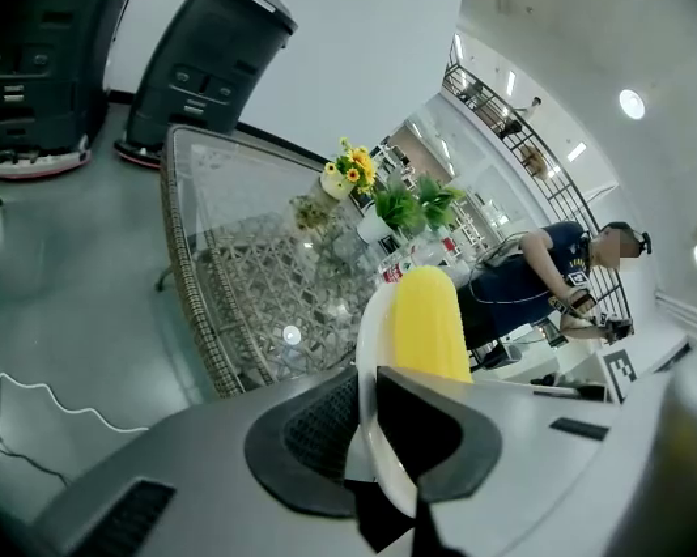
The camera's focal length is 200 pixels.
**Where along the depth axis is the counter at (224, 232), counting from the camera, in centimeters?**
The camera is 28.7 cm from the counter at (224, 232).

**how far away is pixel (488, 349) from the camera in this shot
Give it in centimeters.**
191.5 cm from the camera.

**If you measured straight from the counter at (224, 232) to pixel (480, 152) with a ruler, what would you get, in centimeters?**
About 512.5 cm apart.

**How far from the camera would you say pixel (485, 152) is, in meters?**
3.253 m, roughly.

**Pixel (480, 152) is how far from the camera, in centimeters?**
It's about 332.7 cm away.

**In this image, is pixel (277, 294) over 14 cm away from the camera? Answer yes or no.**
yes

